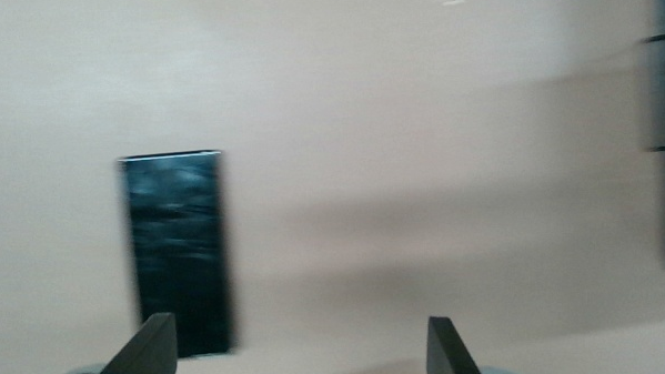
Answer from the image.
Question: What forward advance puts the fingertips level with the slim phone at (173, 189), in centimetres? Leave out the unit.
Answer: 16.8

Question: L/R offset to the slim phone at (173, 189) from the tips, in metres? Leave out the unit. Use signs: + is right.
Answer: -0.109

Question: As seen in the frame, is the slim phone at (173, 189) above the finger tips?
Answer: yes

